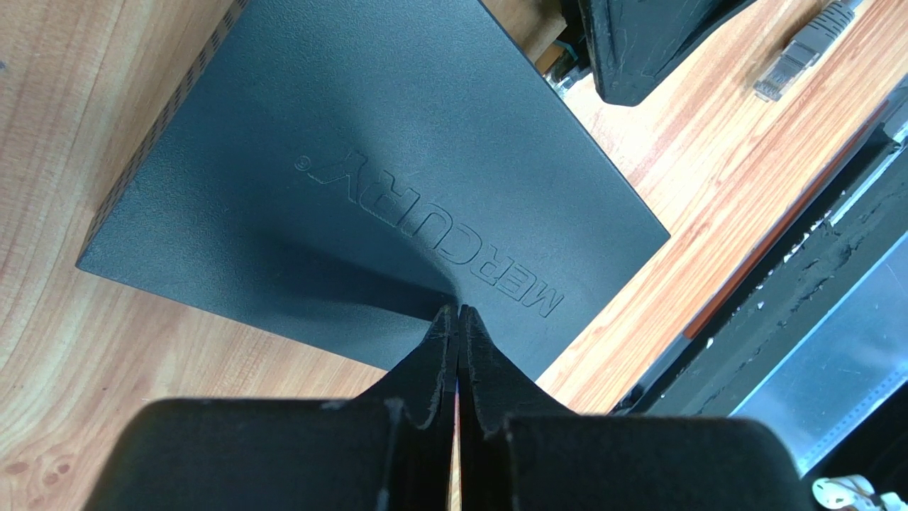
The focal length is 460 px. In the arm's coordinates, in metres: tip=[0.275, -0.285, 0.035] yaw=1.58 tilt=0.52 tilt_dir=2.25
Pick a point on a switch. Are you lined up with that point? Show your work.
Switch: at (352, 180)
Where the gripper would land: (427, 273)
Offset right in the picture ≈ -0.029 m
Offset up in the picture ≈ 0.051 m
Picture right, in the arm's axes = (cos(yaw), sin(yaw)) = (cos(1.58), sin(1.58)) = (-0.009, 1.000)
Picture up, in the arm's axes = (-sin(yaw), cos(yaw)) = (-1.000, -0.009)
Move = offset right × picture right + offset up × picture up = -0.029 × (-0.009, 1.000) + 0.051 × (-1.000, -0.009) = (-0.051, -0.029) m
Goal = tip + move = (0.275, -0.285) + (-0.051, -0.029) = (0.224, -0.314) m
Length of the move = √((-0.051)² + (-0.029)²) = 0.059 m
Lined up (within 0.02 m)? 0.059 ≥ 0.02, so no
